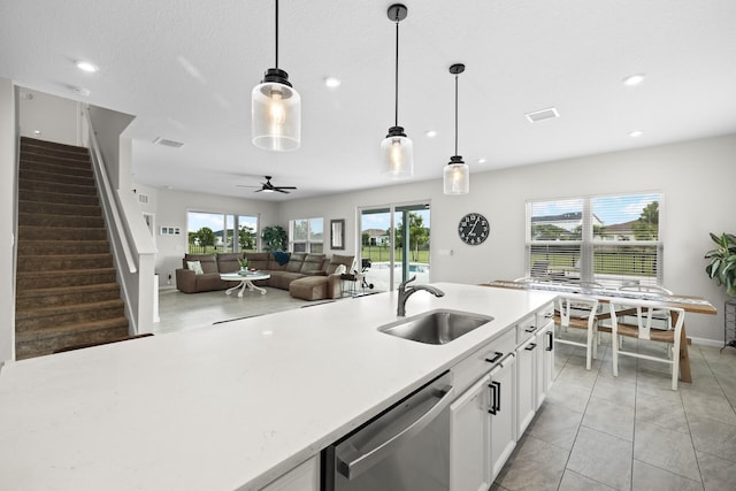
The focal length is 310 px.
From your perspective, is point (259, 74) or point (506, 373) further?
point (259, 74)

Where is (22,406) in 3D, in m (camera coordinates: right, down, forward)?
(-0.88, 0.41, 0.81)

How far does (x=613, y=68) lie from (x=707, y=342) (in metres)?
3.83

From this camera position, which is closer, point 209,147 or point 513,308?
point 513,308

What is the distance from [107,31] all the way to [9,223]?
6.14 ft

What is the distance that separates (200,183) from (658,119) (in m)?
8.07

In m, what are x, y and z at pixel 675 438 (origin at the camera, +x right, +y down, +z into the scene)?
(2.03, 1.28, 2.08)

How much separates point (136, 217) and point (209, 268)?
4.65 meters

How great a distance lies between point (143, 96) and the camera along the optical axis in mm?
2963

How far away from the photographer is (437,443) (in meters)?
1.12

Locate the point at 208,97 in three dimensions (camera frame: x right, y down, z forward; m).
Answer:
(-1.51, -1.41, 2.98)

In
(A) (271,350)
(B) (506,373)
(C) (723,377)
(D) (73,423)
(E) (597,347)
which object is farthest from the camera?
(E) (597,347)

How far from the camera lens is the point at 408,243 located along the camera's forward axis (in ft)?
23.8

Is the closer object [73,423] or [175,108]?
[73,423]

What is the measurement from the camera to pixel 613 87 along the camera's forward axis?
2.72m

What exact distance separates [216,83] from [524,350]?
10.3ft

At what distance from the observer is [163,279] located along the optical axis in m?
8.13

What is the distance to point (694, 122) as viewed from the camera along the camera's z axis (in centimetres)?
345

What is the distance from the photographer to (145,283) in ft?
11.3

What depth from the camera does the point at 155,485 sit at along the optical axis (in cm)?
54

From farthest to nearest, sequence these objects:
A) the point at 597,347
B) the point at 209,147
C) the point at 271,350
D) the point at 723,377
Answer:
the point at 209,147
the point at 597,347
the point at 723,377
the point at 271,350

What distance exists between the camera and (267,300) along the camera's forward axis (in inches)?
262

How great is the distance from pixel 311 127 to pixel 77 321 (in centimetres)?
329
